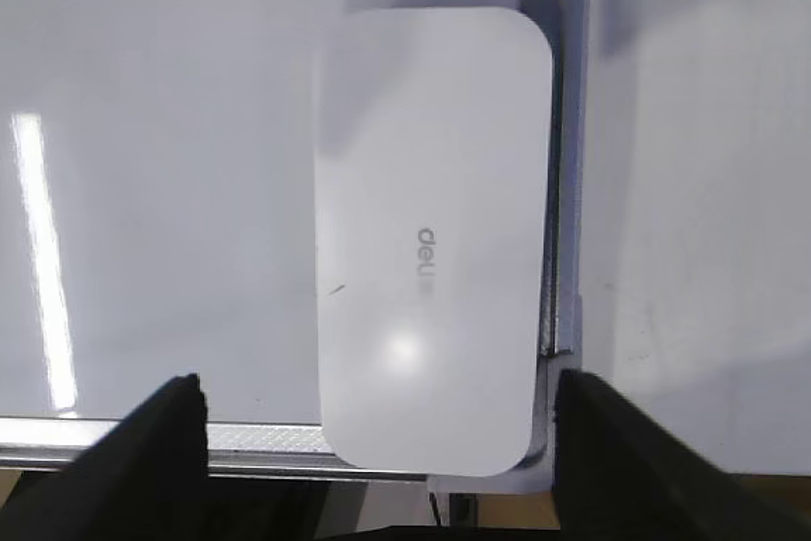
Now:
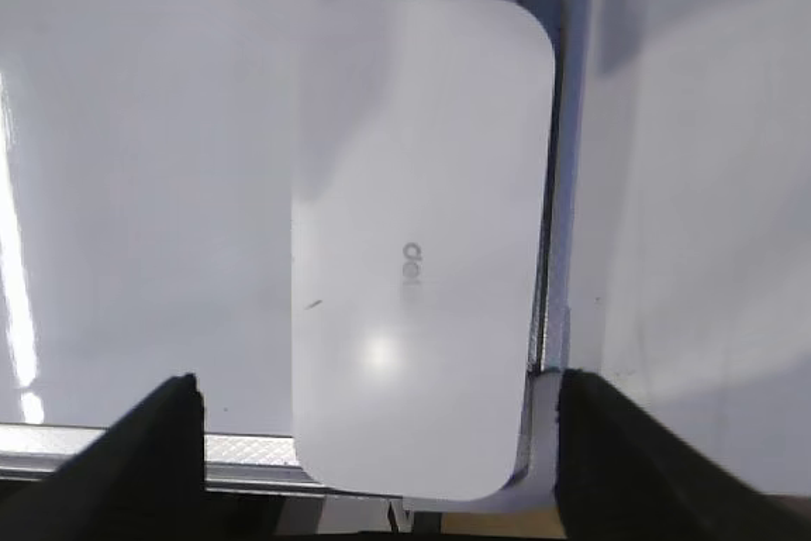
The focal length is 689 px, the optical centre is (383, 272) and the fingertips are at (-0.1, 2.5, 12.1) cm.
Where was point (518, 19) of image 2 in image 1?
[519, 24]
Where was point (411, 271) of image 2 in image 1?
[426, 254]
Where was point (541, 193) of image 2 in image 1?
[545, 184]
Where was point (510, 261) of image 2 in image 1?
[517, 243]
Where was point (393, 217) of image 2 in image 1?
[407, 205]
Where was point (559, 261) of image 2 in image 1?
[568, 248]
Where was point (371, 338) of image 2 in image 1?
[390, 325]
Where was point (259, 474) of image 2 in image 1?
[291, 460]
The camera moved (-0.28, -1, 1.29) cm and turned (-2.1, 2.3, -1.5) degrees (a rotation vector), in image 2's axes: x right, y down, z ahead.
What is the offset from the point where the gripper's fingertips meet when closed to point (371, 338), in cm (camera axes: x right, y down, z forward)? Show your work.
Same point in image 1: (390, 325)
Lens distortion: small
Without the rotation = (390, 325) rotated by (2.1, -2.3, 1.5) degrees = (361, 299)
Shift in y = 299 - 338 = -39 px
Pixels from centre = 299 - 272 = 27 px
Depth = (focal length · move down - pixels from centre · move ahead) / shift = (689 · (-1) - 27 · 1.29) / (-39) = (-689 - 34.83) / (-39) = -723.83 / (-39) = 18.6 cm
Right of the camera = (x - centre x) · depth / focal length = (371 - 383) · 18.6 / 689 = -0.3 cm
Down from the camera = (y - centre y) · depth / focal length = (338 - 272) · 18.6 / 689 = 1.8 cm
Offset = (right, down, depth) - fingertips = (-0.3, 1.8, 18.6) - (-0.1, 2.5, 12.1) = (-0.2, -0.7, 6.5) cm
Between the fingers? no
